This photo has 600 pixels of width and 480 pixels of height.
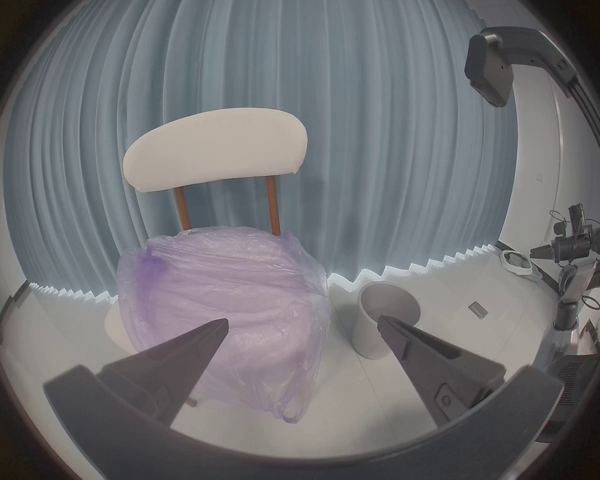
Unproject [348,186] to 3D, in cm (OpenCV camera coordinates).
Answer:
(21.8, -24.2, 68.6)

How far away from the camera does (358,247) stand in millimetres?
771

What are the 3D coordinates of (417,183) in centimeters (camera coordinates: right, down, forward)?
(61.3, -29.7, 70.1)

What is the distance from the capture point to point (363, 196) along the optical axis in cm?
65.9

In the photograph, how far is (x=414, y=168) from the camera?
660 millimetres

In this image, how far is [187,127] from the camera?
0.304m

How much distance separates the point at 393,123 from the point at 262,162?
0.654m

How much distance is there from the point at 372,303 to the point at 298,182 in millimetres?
579

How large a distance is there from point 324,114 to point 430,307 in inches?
40.73

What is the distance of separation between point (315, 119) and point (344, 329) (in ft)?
2.821

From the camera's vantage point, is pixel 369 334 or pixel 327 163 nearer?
pixel 369 334

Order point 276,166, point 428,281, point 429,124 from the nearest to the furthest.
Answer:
point 276,166 → point 429,124 → point 428,281

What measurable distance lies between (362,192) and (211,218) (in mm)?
654

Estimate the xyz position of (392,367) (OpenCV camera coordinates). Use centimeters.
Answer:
(33.9, 46.5, 44.8)

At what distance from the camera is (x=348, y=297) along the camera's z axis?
2.622 feet

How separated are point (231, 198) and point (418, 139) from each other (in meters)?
0.905

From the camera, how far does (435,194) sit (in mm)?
748

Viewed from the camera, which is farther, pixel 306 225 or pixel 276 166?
pixel 306 225

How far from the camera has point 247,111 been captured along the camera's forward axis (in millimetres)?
320

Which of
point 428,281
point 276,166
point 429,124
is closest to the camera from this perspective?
point 276,166

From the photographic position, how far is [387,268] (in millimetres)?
954

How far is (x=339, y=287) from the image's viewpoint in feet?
2.865

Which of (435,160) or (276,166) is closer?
(276,166)
